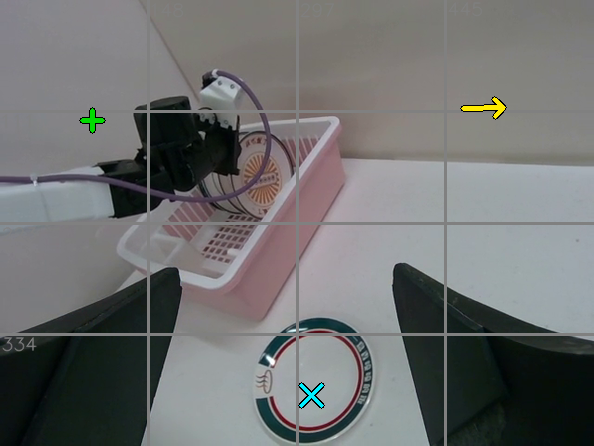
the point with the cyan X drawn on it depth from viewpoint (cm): 50
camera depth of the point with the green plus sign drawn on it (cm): 80
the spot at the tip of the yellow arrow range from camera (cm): 62
